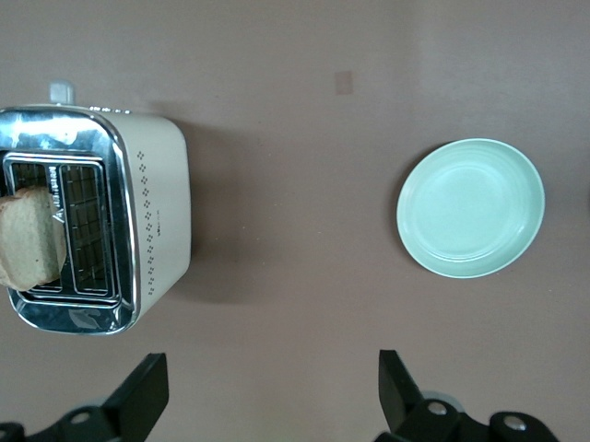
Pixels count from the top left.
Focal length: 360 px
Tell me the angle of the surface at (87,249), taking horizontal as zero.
86°.
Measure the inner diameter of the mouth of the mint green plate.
18.5 centimeters.
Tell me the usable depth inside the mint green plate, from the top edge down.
1.4 centimeters.
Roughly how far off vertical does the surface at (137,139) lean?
0°.
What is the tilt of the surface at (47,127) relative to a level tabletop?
2°.
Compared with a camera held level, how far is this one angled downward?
76°.
